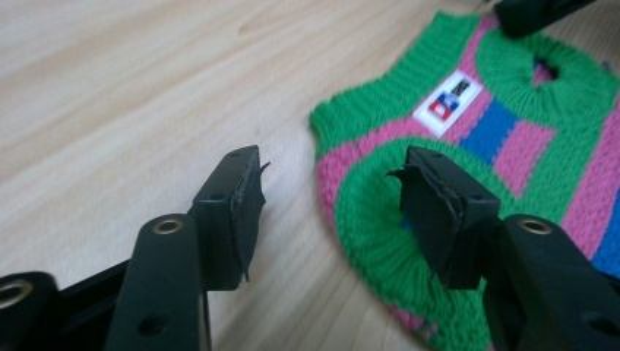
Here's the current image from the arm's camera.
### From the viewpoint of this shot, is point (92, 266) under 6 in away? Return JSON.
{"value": true}

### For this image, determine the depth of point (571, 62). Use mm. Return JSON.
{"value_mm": 156}

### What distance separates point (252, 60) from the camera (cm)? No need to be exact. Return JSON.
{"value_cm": 14}

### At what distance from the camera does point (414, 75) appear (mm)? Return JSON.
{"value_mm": 141}

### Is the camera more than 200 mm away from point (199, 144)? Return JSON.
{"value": false}

